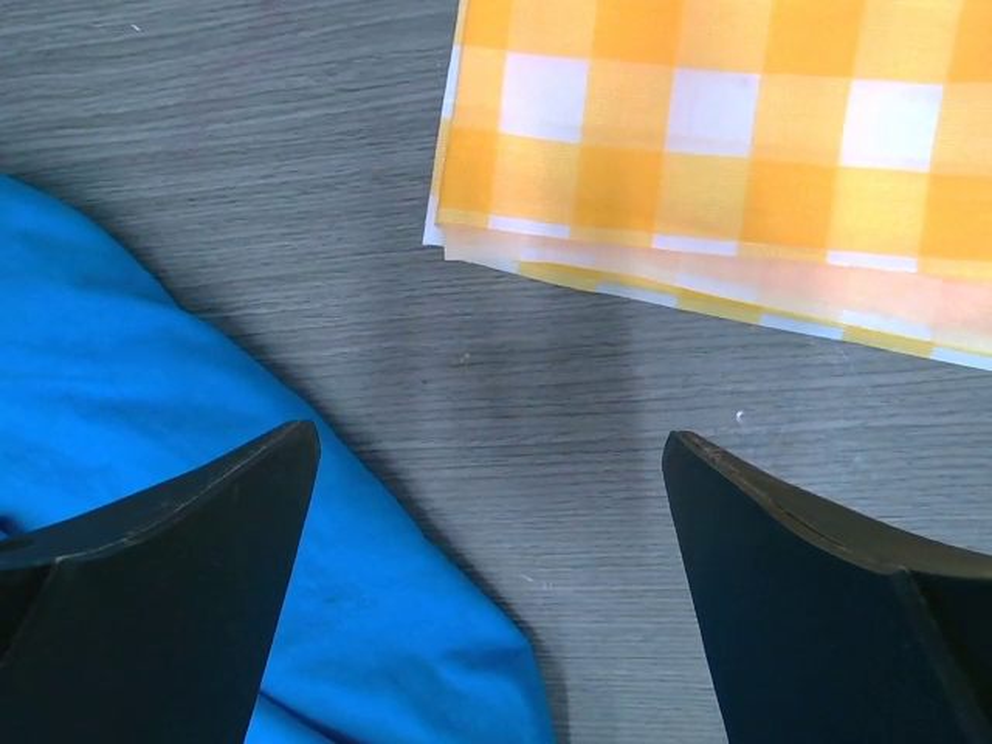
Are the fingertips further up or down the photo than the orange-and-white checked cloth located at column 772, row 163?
down
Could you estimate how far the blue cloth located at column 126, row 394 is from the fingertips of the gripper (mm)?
138 mm
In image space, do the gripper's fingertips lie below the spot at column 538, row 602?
no
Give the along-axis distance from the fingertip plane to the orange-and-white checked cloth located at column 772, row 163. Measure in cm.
8.5 cm
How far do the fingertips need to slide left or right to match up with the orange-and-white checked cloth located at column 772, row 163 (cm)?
right 8.6 cm
